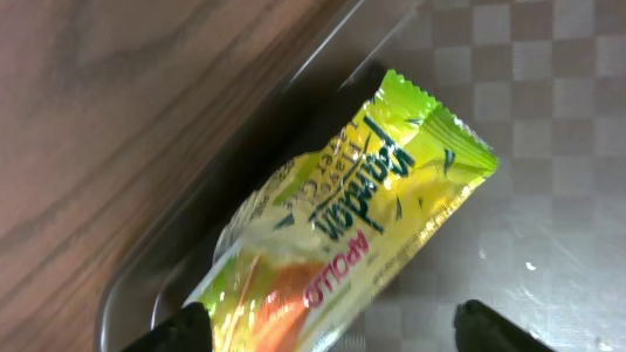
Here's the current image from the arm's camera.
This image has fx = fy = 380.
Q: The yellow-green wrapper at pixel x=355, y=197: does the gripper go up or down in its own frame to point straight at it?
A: Up
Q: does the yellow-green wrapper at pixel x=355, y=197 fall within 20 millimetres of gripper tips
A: No
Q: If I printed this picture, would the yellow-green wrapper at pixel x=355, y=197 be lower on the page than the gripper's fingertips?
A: No
